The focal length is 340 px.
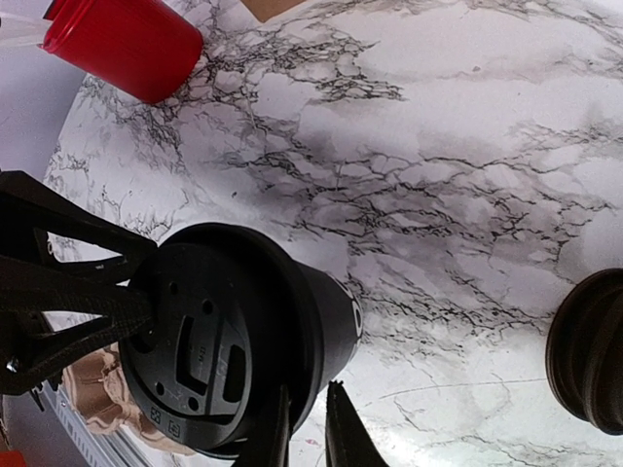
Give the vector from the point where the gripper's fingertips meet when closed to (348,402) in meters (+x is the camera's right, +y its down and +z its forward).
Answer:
(0.011, -0.007, -0.014)

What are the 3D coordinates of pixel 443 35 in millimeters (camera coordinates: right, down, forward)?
(102, -142, 202)

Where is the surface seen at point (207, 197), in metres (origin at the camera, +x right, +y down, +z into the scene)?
(-0.079, -0.027, 0.269)

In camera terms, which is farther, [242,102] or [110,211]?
[110,211]

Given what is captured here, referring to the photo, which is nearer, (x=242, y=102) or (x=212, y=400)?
(x=212, y=400)

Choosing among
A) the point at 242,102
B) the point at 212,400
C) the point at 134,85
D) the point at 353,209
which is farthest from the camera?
the point at 134,85

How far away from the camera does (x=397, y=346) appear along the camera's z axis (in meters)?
0.185

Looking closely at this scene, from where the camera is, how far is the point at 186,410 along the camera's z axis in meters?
0.099

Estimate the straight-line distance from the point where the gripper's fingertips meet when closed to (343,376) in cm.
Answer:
11.3

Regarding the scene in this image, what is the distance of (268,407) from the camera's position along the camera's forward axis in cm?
7.9

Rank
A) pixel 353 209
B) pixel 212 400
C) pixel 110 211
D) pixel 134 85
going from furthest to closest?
pixel 110 211, pixel 134 85, pixel 353 209, pixel 212 400

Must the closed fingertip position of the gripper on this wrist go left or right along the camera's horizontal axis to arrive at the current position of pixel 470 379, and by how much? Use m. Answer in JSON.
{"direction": "right", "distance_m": 0.094}

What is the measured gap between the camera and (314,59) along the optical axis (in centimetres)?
24.6

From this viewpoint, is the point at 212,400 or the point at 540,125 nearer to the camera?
the point at 212,400

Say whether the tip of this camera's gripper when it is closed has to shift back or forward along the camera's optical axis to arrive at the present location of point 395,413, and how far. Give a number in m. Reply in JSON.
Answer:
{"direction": "forward", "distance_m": 0.084}

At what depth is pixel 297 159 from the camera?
23.7cm

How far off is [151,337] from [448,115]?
205 millimetres

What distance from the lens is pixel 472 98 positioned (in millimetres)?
188

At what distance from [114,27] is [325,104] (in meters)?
0.202

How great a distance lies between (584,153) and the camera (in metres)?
0.151

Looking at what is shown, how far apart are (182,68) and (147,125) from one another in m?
0.074

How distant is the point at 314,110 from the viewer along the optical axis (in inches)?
9.36

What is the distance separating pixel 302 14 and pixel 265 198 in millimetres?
177

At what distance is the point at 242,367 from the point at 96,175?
1.254 ft

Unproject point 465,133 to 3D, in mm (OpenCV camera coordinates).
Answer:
(101, -60, 187)

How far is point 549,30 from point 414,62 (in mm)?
110

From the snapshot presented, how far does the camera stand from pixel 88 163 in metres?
0.385
